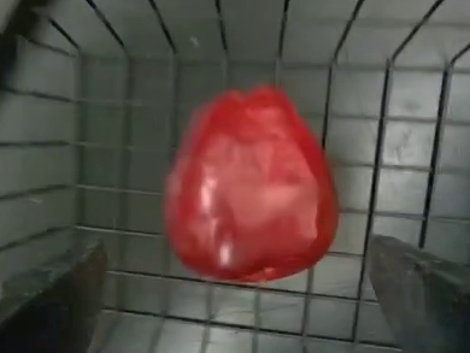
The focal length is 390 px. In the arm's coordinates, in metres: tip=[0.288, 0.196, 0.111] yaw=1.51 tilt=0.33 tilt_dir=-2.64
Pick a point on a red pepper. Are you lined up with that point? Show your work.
Red pepper: at (251, 199)
Going straight down, the gripper lands at: (250, 226)
Offset right in the image ≈ 0.000 m
Offset up in the image ≈ 0.011 m
Image right, in the arm's axes = (cos(yaw), sin(yaw)) = (cos(1.51), sin(1.51)) = (0.061, 0.998)
Image up, in the arm's axes = (-sin(yaw), cos(yaw)) = (-0.998, 0.061)
Move = offset right × image right + offset up × image up = 0.000 × (0.061, 0.998) + 0.011 × (-0.998, 0.061) = (-0.011, 0.001) m
New position = tip + move = (0.288, 0.196) + (-0.011, 0.001) = (0.277, 0.197) m
Length of the move = √((-0.011)² + 0.001²) = 0.011 m
Lined up (within 0.02 m)? 0.011 < 0.02, so yes
